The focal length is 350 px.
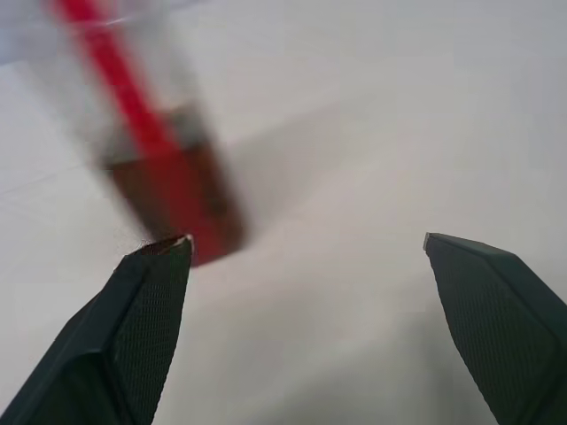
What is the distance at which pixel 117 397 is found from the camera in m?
0.060

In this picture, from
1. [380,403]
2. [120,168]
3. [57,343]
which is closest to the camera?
[57,343]

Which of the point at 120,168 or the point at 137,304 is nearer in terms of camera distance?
the point at 137,304

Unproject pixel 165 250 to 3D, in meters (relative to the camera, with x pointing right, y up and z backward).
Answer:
(-0.028, -0.009, -0.082)

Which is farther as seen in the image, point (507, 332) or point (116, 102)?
point (116, 102)

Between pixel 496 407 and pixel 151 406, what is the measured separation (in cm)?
6.9

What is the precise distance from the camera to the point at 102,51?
0.110 m

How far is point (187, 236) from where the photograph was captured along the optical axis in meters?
0.104

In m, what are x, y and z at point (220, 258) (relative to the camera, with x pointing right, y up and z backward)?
(-0.030, -0.021, -0.161)

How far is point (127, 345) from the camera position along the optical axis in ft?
0.202

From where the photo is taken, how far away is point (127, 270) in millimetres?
71

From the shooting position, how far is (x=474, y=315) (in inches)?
3.01

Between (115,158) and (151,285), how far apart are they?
0.274ft

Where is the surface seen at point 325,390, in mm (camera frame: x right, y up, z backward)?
(12, -53, -103)

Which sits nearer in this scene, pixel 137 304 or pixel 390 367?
pixel 137 304

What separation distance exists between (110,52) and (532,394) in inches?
5.48

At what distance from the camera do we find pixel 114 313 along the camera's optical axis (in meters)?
0.062

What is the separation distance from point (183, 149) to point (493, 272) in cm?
11.4

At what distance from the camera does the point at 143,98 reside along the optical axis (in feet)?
0.410

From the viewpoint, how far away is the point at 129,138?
0.430 feet

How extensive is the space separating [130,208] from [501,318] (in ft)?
0.452

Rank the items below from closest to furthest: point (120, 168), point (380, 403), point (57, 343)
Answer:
point (57, 343), point (380, 403), point (120, 168)
